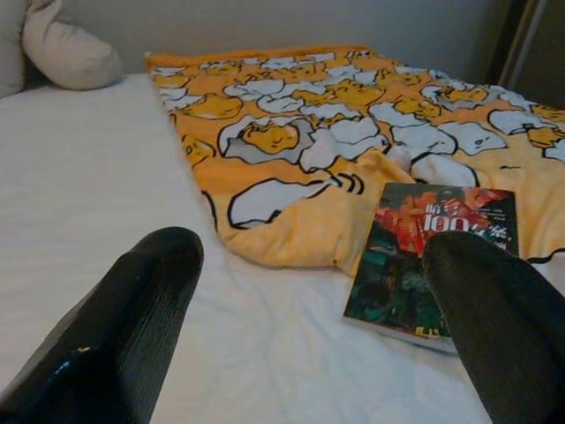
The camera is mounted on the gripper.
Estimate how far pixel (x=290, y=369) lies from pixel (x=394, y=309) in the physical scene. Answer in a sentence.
It comes to 105 millimetres.
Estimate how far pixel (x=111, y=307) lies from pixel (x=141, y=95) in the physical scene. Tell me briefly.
Roughly 891 millimetres in a straight line.
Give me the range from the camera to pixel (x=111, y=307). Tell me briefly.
Close to 62 millimetres.
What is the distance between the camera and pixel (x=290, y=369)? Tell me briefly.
About 284 millimetres.
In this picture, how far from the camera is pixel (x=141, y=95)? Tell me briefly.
Somewhere near 843 millimetres.
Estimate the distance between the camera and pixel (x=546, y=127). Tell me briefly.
663 millimetres from the camera.
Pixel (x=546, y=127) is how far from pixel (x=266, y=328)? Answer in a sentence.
It's about 663 millimetres.
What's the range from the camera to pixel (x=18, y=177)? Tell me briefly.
531 millimetres, roughly.
